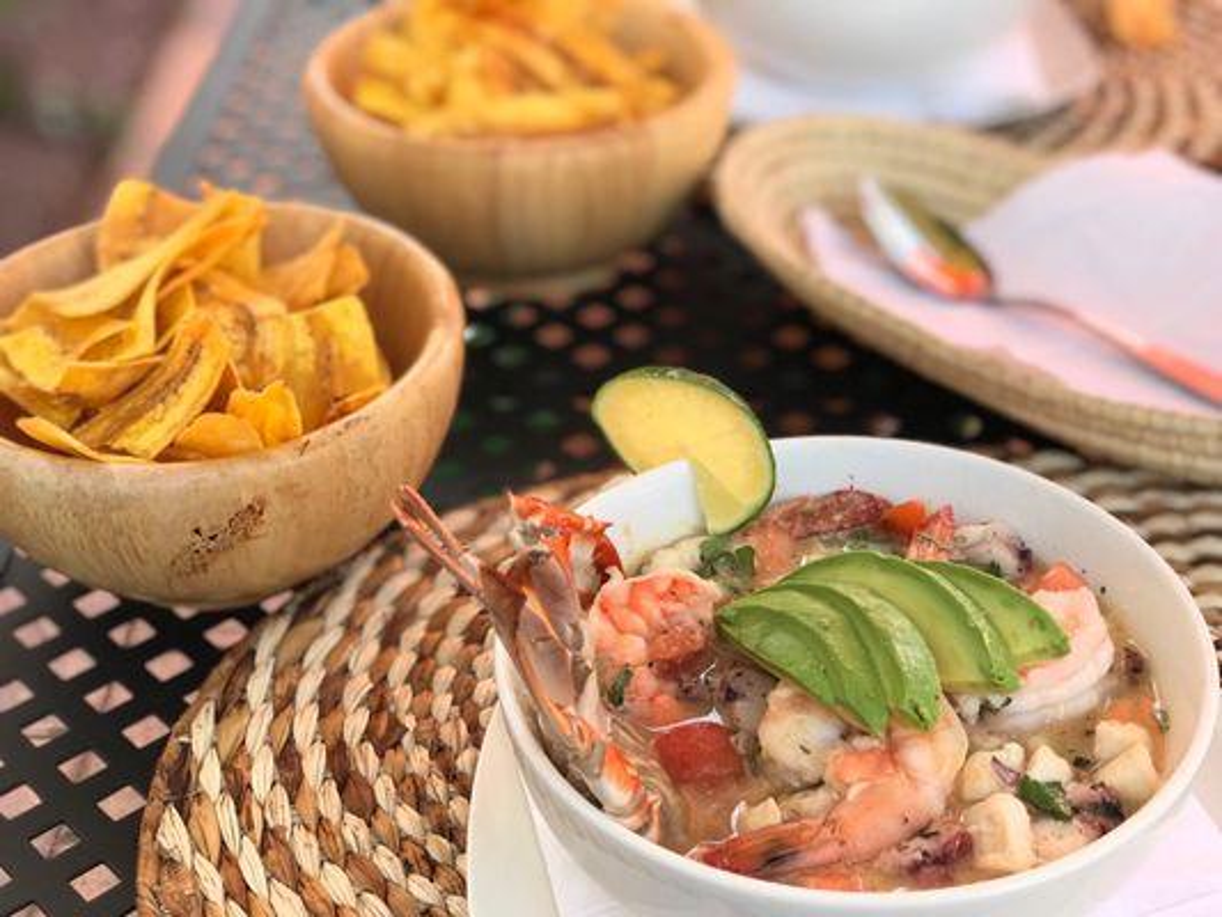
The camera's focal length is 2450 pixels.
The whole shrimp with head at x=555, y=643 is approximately thirty millimetres in width.
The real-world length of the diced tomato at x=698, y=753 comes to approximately twenty-one millimetres.
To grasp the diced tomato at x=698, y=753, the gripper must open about fifteen millimetres.
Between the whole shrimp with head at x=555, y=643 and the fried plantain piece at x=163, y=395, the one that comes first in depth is the whole shrimp with head.
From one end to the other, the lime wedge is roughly fifty-three millimetres.
